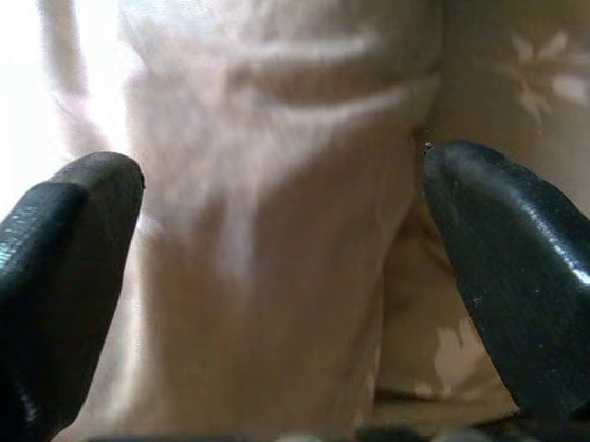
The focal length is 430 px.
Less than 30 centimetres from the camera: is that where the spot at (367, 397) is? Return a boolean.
true
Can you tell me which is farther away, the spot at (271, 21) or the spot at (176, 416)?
spot at (271, 21)
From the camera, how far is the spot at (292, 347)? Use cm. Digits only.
13.3
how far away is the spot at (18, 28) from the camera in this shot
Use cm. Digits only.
15.9
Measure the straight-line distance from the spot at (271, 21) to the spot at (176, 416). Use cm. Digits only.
12.5
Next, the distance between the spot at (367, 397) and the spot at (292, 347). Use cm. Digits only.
7.6
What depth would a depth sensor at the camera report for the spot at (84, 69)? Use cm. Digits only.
13.9
